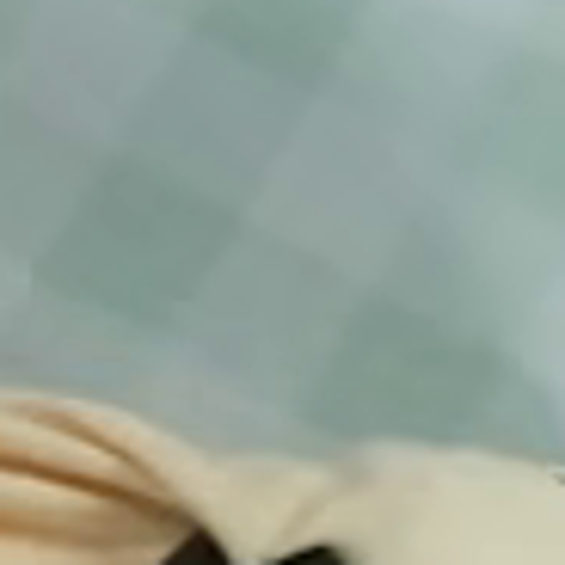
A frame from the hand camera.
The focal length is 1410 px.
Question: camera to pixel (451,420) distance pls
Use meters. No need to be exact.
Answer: 0.34 m, roughly.

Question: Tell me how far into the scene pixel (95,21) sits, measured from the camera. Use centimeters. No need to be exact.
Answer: Close to 36 cm.

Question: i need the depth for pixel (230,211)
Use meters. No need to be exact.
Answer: Pixel (230,211) sits about 0.35 m away.

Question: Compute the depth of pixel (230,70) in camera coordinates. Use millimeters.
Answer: That's 357 mm.

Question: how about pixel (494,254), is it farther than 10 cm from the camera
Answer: Yes.

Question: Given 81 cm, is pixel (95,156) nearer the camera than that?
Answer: Yes.

